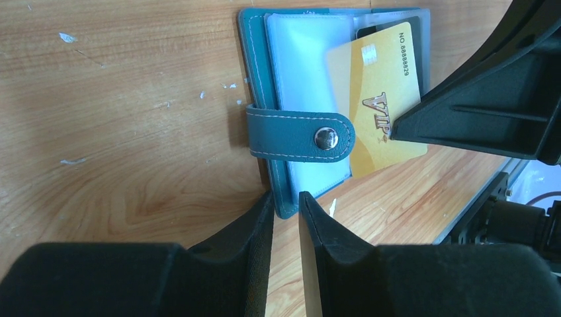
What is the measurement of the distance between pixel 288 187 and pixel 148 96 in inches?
3.09

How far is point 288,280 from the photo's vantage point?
0.568ft

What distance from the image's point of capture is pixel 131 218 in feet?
0.36

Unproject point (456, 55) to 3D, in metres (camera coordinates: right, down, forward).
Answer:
(0.168, -0.105, 0.279)

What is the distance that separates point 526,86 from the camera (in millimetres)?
162

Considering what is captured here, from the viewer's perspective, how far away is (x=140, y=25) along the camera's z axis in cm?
10.2

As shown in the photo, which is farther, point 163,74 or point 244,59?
point 244,59

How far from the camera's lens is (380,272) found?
3.3 cm

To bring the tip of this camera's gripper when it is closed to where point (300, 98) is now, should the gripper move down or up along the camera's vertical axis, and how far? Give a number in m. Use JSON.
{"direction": "up", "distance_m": 0.050}

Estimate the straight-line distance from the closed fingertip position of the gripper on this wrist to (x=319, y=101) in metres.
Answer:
0.05

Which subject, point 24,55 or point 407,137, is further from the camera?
point 407,137

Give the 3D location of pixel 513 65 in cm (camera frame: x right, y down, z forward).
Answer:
(12.8, -5.4, 15.9)

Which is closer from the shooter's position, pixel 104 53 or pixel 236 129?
pixel 104 53

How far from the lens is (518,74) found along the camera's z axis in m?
0.16

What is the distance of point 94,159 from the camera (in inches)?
3.92

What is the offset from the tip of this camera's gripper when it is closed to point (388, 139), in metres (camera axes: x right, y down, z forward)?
(0.066, -0.033, 0.034)

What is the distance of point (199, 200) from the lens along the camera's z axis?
12.8 cm

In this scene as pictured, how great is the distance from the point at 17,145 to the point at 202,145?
0.196 ft

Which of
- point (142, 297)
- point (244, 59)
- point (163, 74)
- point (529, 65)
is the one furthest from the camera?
point (529, 65)

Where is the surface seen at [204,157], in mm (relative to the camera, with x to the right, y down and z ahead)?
(-36, -2, 126)

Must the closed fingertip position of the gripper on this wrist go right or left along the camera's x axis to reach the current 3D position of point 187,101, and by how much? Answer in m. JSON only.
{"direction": "left", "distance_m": 0.040}

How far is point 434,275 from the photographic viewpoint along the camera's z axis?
3.2 centimetres

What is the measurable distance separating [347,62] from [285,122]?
0.07m

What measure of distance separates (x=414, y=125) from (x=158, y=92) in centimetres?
14.6

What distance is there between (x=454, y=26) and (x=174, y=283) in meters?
0.32

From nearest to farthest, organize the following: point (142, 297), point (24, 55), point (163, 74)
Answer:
point (142, 297), point (24, 55), point (163, 74)

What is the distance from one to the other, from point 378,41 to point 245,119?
8.8cm
